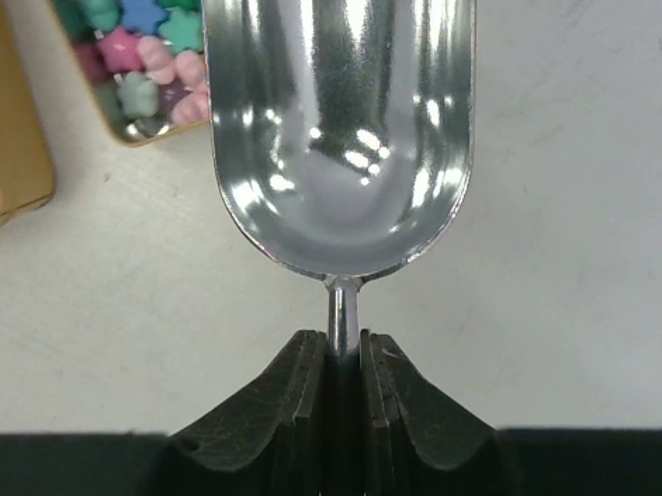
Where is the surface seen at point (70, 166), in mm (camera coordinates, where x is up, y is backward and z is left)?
(46, -315, 146)

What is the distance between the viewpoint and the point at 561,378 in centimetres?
36.4

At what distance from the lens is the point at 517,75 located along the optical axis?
309 millimetres

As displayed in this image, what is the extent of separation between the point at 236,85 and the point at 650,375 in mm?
358

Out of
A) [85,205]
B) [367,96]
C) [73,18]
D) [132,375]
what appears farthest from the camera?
[132,375]

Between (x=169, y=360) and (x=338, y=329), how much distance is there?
0.254 m

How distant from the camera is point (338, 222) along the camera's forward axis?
13.2 centimetres

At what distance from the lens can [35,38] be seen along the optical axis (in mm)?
296

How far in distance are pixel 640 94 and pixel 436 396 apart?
295mm

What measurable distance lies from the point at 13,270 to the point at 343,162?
0.279m

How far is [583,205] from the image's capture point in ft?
1.088

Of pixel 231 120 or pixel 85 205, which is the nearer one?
pixel 231 120

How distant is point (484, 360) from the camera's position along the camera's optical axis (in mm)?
358

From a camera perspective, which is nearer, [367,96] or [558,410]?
[367,96]

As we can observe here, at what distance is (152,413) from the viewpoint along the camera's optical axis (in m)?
0.360

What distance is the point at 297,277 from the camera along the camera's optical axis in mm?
338

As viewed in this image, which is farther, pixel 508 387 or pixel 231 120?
pixel 508 387

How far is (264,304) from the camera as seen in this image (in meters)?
0.342

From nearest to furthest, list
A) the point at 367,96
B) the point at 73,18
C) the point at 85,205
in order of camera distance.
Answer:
1. the point at 367,96
2. the point at 73,18
3. the point at 85,205

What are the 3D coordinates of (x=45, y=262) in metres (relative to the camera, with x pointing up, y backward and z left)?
(-0.008, -0.330, 0.169)

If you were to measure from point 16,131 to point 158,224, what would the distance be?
0.279 feet

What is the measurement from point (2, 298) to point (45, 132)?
0.106m

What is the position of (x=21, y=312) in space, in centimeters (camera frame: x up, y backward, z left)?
(-3.9, -33.8, 18.8)
